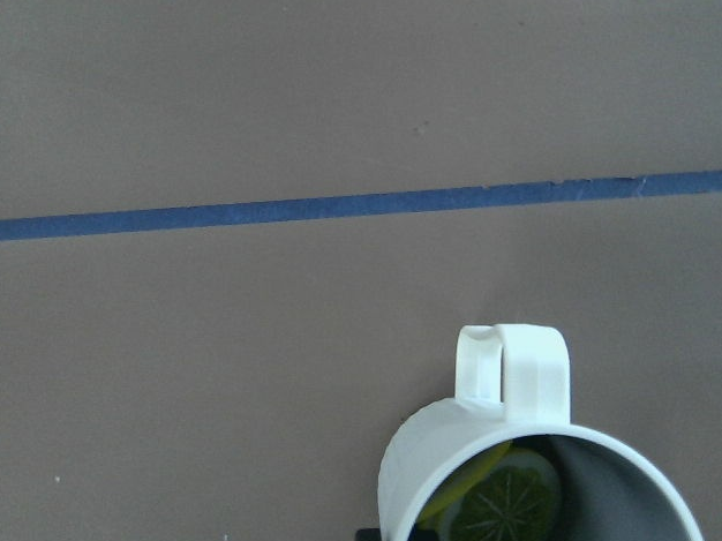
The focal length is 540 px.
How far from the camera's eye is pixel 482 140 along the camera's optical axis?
24.8cm

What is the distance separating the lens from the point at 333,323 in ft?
0.79

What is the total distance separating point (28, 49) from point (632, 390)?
1.063 ft

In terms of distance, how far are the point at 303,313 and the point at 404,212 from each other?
6.5 cm

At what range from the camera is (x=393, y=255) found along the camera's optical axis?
0.24 meters

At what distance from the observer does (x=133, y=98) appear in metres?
0.26

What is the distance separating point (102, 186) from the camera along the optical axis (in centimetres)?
25.2

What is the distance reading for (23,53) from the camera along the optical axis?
0.26 m

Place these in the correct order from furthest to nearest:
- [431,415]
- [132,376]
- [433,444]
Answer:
[132,376], [431,415], [433,444]

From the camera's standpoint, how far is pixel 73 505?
237mm

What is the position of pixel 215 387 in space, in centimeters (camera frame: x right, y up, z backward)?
(-6.6, -5.2, -24.1)

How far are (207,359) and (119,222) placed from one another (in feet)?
0.25

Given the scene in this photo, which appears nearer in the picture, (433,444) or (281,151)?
(433,444)

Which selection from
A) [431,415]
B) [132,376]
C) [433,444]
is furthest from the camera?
[132,376]

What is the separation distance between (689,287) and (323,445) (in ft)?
0.58

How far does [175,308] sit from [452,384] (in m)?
0.13

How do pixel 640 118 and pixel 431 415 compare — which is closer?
pixel 431 415

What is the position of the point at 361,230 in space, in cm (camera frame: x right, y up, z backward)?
(0.0, 1.8, -24.6)

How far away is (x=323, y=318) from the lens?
242 mm

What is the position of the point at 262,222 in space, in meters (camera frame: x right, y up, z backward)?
(-0.045, 0.022, -0.248)

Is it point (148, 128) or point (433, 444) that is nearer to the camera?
point (433, 444)

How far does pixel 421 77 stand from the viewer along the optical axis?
0.827 feet

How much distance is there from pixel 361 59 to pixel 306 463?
187 millimetres
